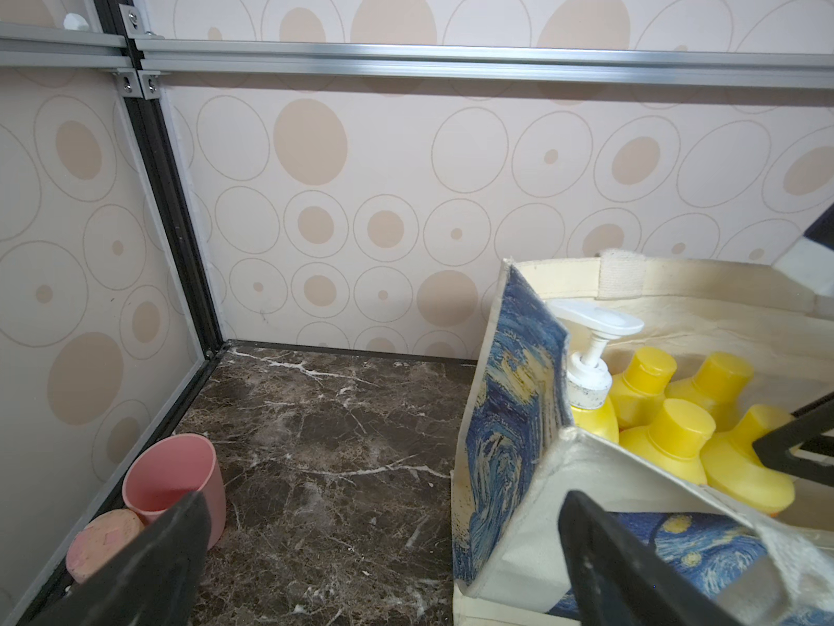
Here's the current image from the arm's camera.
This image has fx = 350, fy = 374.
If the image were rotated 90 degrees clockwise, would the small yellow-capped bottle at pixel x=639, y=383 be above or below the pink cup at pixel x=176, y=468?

below

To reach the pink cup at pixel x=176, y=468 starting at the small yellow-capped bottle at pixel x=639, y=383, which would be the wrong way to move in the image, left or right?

right

